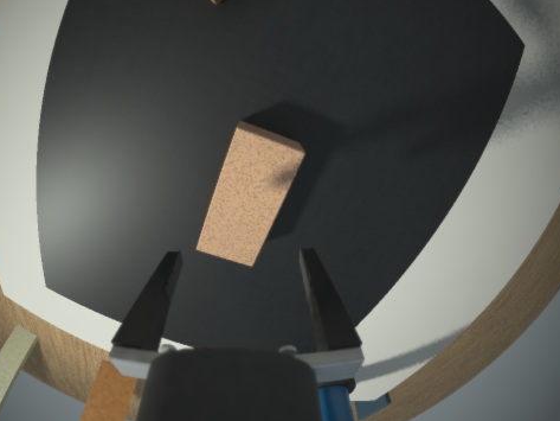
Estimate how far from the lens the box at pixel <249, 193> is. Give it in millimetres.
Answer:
164 mm
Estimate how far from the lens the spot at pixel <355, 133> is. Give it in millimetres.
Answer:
179 mm
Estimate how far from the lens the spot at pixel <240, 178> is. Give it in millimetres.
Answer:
159 mm
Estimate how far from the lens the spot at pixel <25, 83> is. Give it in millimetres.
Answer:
127 mm
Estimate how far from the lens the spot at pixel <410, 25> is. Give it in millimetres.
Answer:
143 mm
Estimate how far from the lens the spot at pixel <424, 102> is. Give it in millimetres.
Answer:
170 mm
